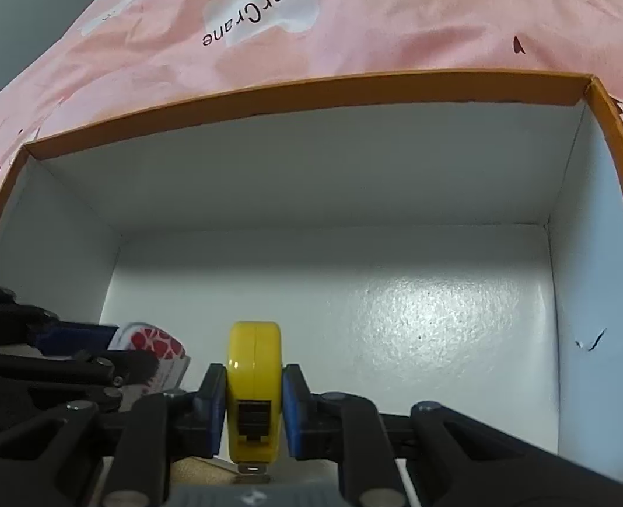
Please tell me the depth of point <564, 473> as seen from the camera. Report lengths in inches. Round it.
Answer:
2 inches
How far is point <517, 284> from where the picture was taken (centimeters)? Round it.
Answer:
23 centimeters
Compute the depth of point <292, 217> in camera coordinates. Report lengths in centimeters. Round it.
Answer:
27 centimeters
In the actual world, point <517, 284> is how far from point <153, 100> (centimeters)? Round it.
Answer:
32 centimeters
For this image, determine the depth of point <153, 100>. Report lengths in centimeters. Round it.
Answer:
35 centimeters
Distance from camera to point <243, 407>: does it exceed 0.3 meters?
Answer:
No
